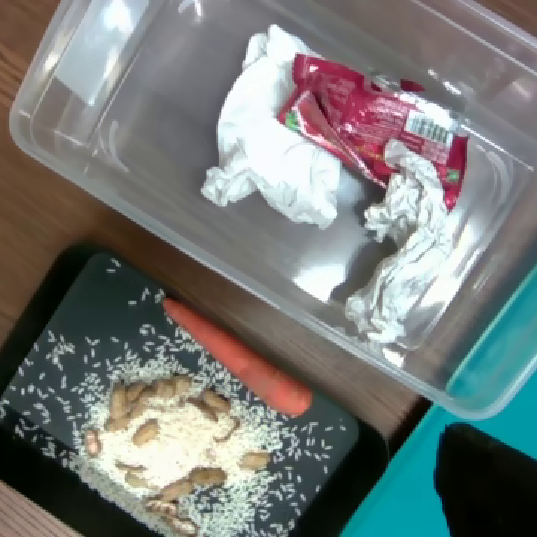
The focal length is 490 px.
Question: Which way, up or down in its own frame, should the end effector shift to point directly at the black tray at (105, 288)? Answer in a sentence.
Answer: In the end effector's frame, the vertical direction toward the black tray at (105, 288) is down.

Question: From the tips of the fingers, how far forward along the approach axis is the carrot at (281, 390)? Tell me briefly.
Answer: Looks like 20.1 centimetres.

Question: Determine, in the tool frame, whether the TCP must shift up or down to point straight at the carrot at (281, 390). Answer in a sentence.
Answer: For pointing at the carrot at (281, 390), the required vertical shift in the gripper's frame is down.

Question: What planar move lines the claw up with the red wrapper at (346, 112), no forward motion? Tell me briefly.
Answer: Just 8.9 centimetres to the right and 2.7 centimetres up.

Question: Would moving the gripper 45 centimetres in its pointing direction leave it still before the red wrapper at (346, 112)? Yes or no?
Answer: No

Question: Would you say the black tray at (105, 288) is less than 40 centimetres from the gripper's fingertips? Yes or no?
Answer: Yes

